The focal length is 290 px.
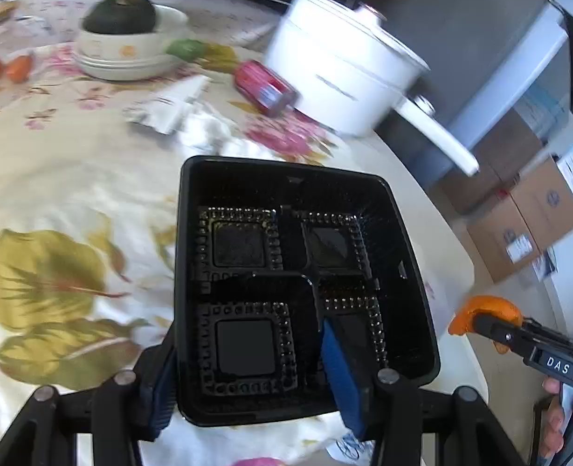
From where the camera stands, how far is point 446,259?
1.256ft

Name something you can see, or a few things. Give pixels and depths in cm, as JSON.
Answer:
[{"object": "black tray", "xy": [295, 254], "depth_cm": 12.9}]

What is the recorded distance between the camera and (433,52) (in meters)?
0.473

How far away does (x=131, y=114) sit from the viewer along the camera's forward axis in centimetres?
23.1

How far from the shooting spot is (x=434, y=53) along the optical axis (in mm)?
472

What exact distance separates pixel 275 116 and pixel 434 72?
40.2cm

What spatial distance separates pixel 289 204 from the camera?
147 mm

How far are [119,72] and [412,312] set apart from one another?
1.224 ft

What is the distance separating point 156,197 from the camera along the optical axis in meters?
0.228

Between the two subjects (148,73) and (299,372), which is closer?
(299,372)

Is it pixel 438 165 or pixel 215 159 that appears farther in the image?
pixel 438 165

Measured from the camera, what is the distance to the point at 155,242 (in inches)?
8.10

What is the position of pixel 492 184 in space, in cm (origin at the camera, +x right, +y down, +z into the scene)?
(91.1, -22.9, 101.1)

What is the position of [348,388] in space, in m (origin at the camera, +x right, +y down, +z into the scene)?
(0.019, 0.044, 0.073)

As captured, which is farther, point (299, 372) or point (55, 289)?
point (55, 289)

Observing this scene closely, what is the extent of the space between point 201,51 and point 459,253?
476 millimetres

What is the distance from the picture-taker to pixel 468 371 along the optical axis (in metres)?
0.385

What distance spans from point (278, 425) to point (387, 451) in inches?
6.10
